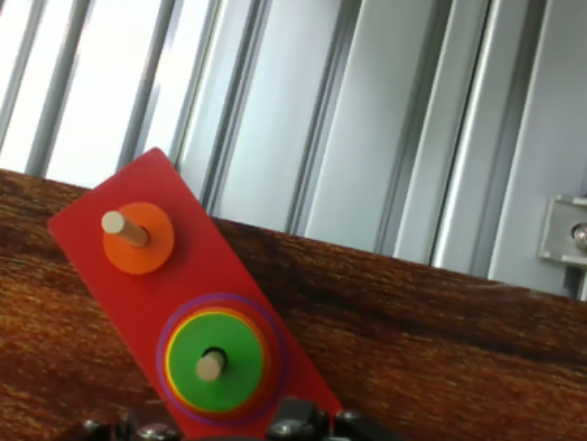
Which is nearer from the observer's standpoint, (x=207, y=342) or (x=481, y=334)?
(x=207, y=342)

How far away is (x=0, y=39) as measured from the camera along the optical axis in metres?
0.315

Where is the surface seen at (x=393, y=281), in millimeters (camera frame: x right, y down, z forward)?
(43, 26, 307)

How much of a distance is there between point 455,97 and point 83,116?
16.7 centimetres

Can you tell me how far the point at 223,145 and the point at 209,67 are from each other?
3.7 centimetres

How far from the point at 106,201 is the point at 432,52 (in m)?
0.159

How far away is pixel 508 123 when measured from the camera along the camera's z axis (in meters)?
0.321

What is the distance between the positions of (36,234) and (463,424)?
20.0cm

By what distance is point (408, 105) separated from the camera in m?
0.319

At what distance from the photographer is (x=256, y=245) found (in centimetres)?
30.6

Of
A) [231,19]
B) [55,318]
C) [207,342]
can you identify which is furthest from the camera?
[231,19]

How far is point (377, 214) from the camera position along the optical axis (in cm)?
31.3

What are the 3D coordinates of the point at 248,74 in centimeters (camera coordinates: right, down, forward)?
(-2.1, -6.7, 31.9)

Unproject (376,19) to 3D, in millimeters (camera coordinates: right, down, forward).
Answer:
(37, -91, 323)

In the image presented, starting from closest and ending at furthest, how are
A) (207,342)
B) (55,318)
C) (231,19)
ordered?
(207,342) → (55,318) → (231,19)

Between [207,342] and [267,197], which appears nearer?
[207,342]

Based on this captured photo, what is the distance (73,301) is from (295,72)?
0.465ft

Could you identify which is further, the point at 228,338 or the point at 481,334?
the point at 481,334

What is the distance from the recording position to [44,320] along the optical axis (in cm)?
29.9

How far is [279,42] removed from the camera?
32.0 centimetres

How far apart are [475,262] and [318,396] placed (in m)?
0.090

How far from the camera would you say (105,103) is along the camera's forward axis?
31.4cm

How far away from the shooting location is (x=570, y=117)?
32.2cm
